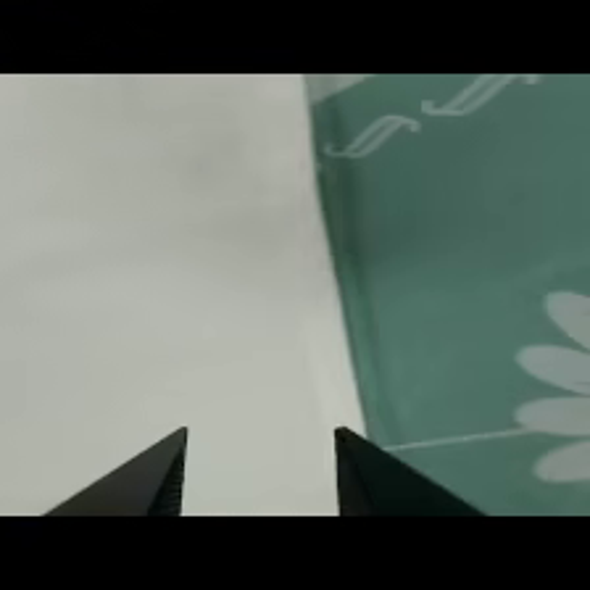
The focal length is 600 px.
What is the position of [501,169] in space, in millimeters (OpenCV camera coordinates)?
(80, -52, 197)

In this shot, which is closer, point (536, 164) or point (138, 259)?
point (536, 164)

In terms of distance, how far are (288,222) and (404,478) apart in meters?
0.12

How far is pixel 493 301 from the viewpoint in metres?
0.21

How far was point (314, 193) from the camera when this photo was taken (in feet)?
0.76

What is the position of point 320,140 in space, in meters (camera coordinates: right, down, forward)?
(0.024, -0.070, 0.225)

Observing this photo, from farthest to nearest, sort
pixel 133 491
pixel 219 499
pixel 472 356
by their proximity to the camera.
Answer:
pixel 219 499 > pixel 472 356 > pixel 133 491

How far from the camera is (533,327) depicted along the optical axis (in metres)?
0.21

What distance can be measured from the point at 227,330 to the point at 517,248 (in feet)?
0.41

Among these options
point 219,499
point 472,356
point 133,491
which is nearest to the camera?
point 133,491

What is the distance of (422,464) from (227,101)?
6.52 inches

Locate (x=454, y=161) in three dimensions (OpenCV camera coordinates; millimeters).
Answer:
(67, -56, 204)

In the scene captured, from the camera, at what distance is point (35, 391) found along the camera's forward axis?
0.36 meters

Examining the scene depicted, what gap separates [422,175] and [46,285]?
0.684 ft

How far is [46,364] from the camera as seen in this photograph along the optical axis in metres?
0.34

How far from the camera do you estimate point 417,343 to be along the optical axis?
231mm

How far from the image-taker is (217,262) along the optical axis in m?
0.27

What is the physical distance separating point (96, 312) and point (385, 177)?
0.17 metres

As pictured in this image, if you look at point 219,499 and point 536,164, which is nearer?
point 536,164

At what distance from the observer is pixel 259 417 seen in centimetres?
27.9

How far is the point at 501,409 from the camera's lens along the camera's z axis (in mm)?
222

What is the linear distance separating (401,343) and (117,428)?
17.1cm

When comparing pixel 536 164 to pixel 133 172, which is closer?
pixel 536 164
